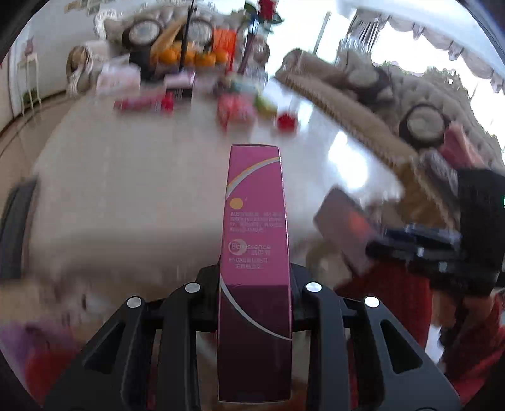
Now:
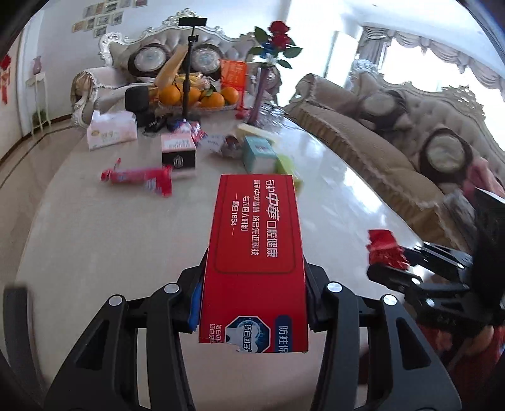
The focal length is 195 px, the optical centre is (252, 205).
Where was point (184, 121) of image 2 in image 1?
[182, 70]
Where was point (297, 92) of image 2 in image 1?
[284, 65]
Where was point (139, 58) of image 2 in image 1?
[133, 32]
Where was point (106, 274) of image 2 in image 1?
[116, 156]
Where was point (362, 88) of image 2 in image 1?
[348, 64]
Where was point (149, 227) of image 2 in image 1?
[154, 130]
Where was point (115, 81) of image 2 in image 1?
[110, 54]
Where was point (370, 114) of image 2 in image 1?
[354, 86]
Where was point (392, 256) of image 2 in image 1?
moved
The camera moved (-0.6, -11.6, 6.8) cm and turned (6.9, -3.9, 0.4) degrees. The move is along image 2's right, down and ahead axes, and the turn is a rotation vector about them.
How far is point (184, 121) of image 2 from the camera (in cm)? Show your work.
Same point in image 1: (182, 70)
Lens distortion: too large to triangulate
Depth by eye ≈ 41.2 cm
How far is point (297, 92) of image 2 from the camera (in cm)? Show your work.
Same point in image 1: (284, 65)
Lens distortion: too large to triangulate
Depth by eye ≈ 137.6 cm
